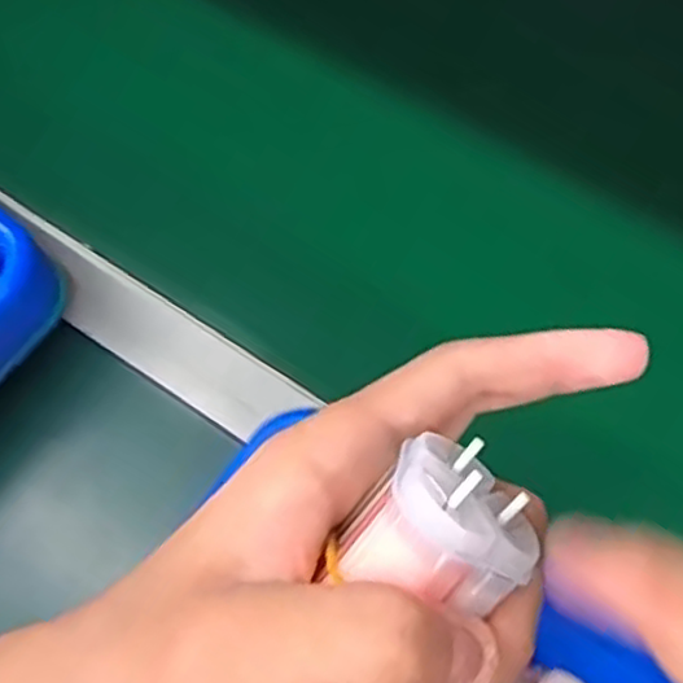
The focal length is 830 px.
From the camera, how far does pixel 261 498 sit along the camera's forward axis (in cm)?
18.4

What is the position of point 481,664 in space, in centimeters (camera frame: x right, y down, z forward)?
(2.8, 6.3, 16.8)

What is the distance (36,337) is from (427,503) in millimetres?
323

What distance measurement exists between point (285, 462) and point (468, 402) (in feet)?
0.158

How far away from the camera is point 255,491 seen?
18.6 cm

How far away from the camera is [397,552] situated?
0.550 ft

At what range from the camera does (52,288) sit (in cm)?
44.1

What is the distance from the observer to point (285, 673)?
0.151 metres

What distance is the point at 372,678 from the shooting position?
0.148 metres

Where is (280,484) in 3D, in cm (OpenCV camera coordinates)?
(-1.3, 3.0, 18.5)

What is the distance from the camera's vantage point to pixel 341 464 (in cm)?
18.7

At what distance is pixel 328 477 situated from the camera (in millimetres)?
186

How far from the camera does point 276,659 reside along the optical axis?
15.3cm

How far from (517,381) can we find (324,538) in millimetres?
60

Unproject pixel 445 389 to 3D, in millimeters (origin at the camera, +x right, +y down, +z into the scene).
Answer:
(25, 11, 200)

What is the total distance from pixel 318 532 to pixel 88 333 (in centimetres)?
32.5
